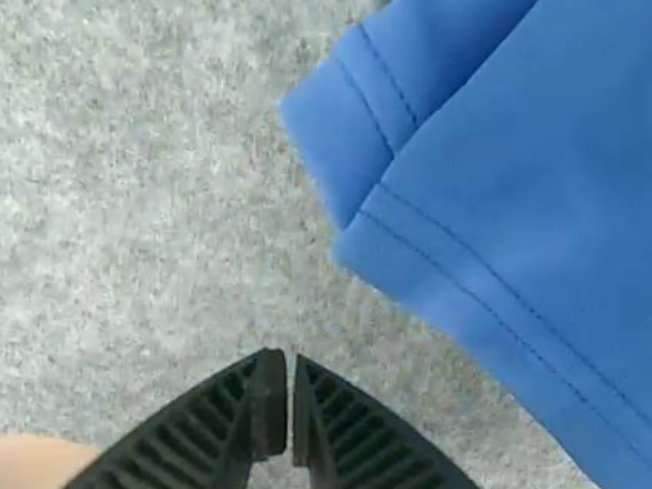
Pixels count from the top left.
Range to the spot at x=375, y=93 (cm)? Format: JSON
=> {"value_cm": 14.3}
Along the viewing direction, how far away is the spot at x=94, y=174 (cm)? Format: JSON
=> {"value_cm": 20.9}
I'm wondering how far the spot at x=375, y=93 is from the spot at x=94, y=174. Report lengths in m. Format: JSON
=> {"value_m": 0.104}
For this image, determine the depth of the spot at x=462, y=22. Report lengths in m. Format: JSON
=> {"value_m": 0.141}
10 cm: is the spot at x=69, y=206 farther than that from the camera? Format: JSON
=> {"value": true}
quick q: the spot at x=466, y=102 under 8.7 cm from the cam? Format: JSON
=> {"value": false}
